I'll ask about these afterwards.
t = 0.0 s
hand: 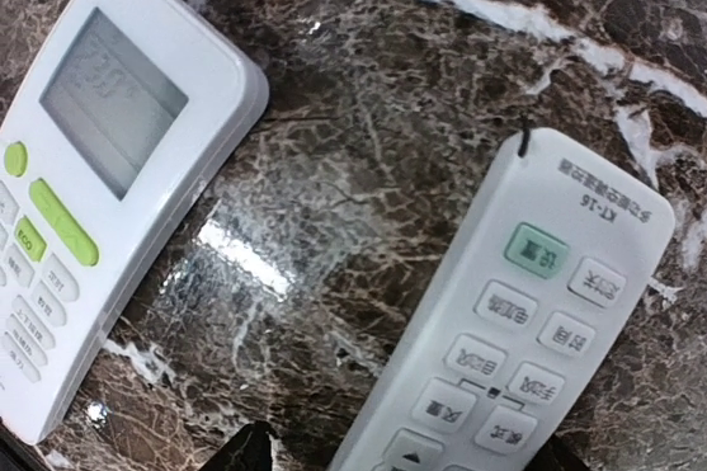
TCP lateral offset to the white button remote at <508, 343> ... Right: 0.021 meters.
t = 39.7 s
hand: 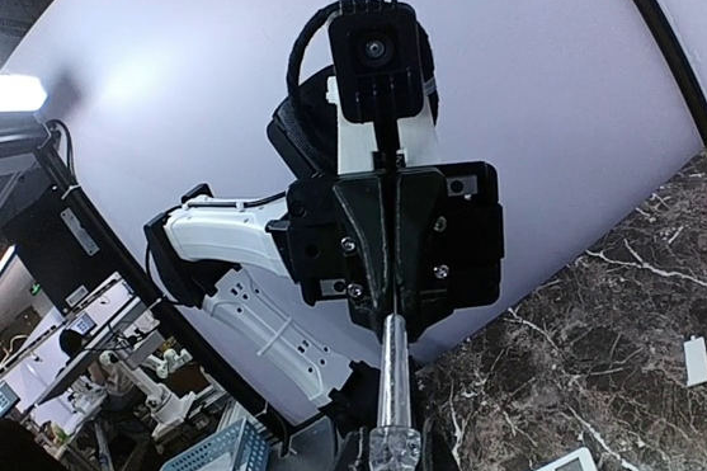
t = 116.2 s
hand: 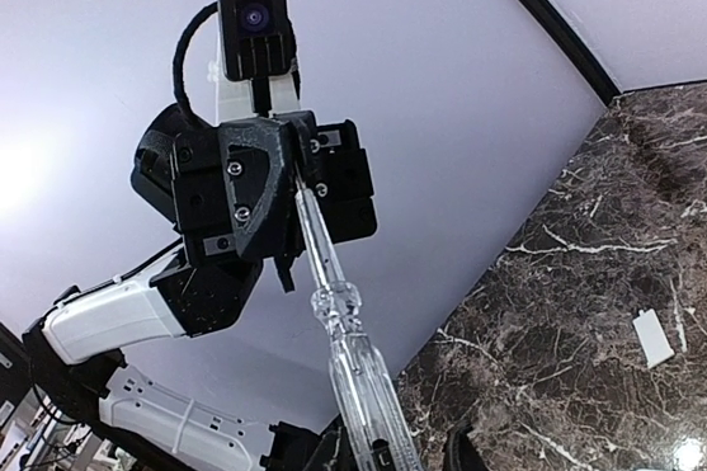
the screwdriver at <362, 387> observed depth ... 0.098 meters.
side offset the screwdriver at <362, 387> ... Left: 0.008 meters.
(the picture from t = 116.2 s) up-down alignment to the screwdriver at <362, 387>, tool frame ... Up: 0.011 meters.
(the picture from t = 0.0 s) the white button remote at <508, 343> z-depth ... 0.076 meters.
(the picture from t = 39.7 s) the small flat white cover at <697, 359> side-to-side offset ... Right: 0.315 meters.
